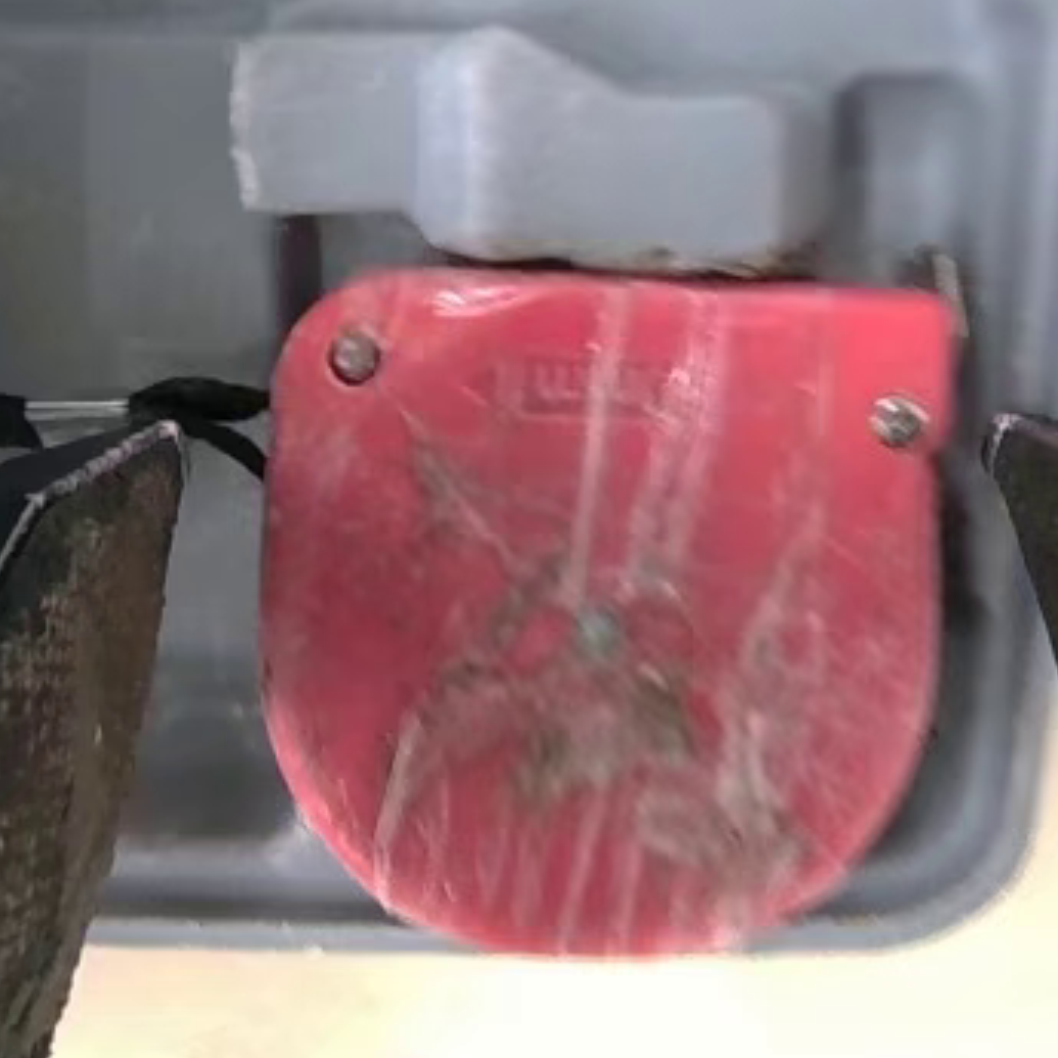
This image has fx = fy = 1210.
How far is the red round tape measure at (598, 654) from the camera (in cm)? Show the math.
True size ≈ 5.3 cm
Endpoints: (585, 951), (616, 280)
Size in pixels = √((616 - 585)² + (951 - 280)²) = 672 px
Distance from the camera = focal length · true size / size in pixels = 1210 · 5.3 / 672 = 9.5 cm
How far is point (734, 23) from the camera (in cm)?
10.3
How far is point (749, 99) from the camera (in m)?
0.10
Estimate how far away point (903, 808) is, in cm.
11.1
